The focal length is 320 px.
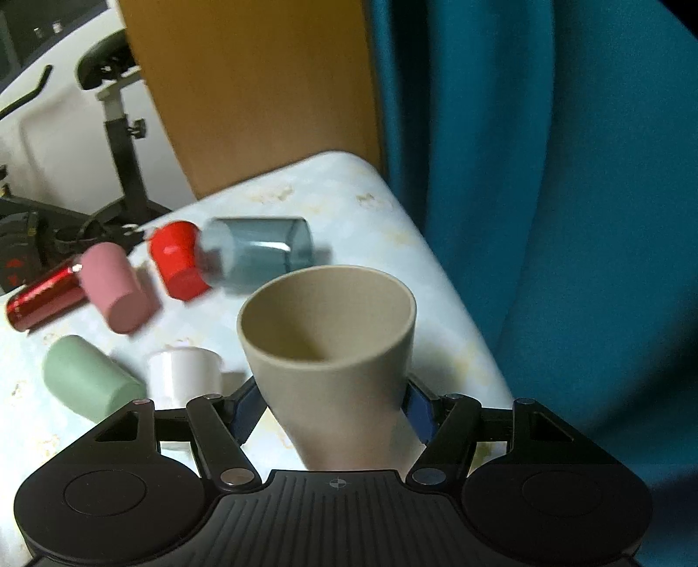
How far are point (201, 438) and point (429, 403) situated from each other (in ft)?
0.234

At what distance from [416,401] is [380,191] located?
0.287 meters

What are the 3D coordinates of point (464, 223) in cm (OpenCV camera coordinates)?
(15.3, -9.8, 36.9)

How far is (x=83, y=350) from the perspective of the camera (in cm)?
20.7

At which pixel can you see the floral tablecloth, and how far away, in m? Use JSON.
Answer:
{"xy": [393, 227], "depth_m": 0.308}

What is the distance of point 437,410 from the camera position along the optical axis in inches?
3.80

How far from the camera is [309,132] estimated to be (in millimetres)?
424

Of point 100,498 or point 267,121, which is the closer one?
point 100,498

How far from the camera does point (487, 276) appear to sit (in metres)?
0.357

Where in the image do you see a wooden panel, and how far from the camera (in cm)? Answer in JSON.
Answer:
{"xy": [262, 87], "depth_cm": 35.4}

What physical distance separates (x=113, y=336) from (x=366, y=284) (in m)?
0.305

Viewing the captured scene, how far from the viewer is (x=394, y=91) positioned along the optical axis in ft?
1.187

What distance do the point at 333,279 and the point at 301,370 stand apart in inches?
2.07

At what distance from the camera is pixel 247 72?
33.1 cm

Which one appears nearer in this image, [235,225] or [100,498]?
[100,498]

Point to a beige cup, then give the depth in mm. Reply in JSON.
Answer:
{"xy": [332, 349], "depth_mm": 142}

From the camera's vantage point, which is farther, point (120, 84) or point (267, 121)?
point (120, 84)

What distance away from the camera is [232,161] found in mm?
434

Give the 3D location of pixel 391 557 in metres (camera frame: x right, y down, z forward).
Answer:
(0.008, 0.037, 0.037)

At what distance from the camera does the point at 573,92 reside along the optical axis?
0.123 metres
